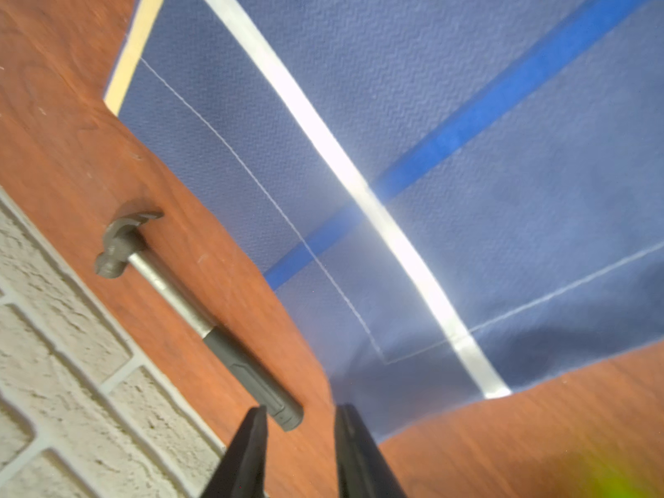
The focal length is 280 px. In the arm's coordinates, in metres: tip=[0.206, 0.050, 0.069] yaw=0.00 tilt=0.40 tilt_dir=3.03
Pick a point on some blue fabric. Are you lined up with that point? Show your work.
Blue fabric: at (518, 118)
Spot straight below the gripper: (349, 310)
Gap right in the picture ≈ 0.051 m
Gap up in the picture ≈ 0.085 m
Picture right, in the arm's axes = (cos(yaw), sin(yaw)) = (cos(0.00), sin(0.00)) = (1.000, 0.000)
Picture up, in the arm's axes = (-sin(yaw), cos(yaw)) = (0.000, 1.000)
Move = gap right × picture right + gap up × picture up = 0.051 × (1.000, 0.000) + 0.085 × (0.000, 1.000) = (0.051, 0.085) m
New position = tip + move = (0.206, 0.050) + (0.051, 0.085) = (0.257, 0.135) m
Length of the move = √(0.051² + 0.085²) = 0.099 m
Lined up (within 0.02 m)? 0.099 ≥ 0.02, so no
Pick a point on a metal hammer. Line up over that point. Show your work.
Metal hammer: at (125, 250)
Spot straight below the gripper: (349, 310)
Gap right in the picture ≈ -0.142 m
Gap up in the picture ≈ 0.015 m
Picture right, in the arm's axes = (cos(yaw), sin(yaw)) = (cos(0.00), sin(0.00)) = (1.000, 0.000)
Picture up, in the arm's axes = (-sin(yaw), cos(yaw)) = (0.000, 1.000)
Move = gap right × picture right + gap up × picture up = -0.142 × (1.000, 0.000) + 0.015 × (0.000, 1.000) = (-0.142, 0.015) m
New position = tip + move = (0.206, 0.050) + (-0.142, 0.015) = (0.064, 0.065) m
Length of the move = √((-0.142)² + 0.015²) = 0.143 m
Lined up to begin with (within 0.02 m)? 0.143 ≥ 0.02, so no
